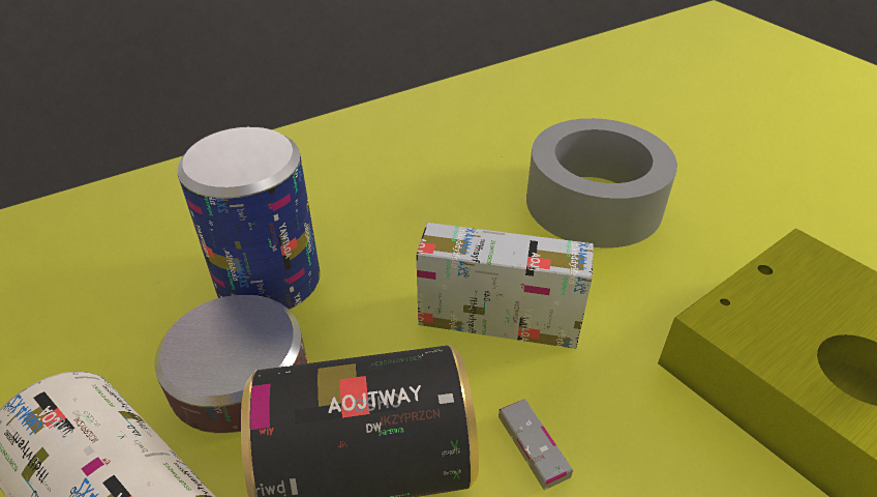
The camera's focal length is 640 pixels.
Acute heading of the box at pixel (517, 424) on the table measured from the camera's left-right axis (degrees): 65
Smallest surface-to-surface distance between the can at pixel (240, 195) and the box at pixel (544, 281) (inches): 3
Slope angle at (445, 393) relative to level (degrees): 17
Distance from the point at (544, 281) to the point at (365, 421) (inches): 6
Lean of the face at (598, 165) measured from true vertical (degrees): 0
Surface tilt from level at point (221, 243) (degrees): 90
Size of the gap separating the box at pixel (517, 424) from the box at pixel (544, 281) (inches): 2
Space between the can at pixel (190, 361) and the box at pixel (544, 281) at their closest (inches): 3
